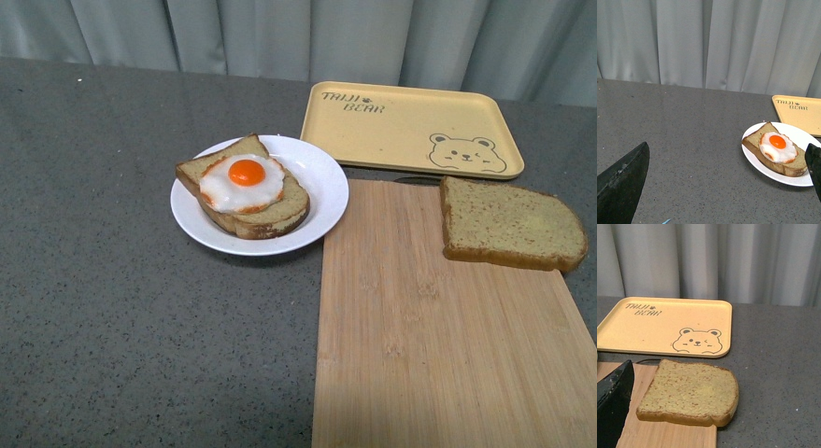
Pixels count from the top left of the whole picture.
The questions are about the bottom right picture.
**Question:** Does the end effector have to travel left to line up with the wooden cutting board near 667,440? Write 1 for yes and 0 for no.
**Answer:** 1

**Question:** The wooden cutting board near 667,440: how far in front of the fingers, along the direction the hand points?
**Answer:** 5.1 inches.

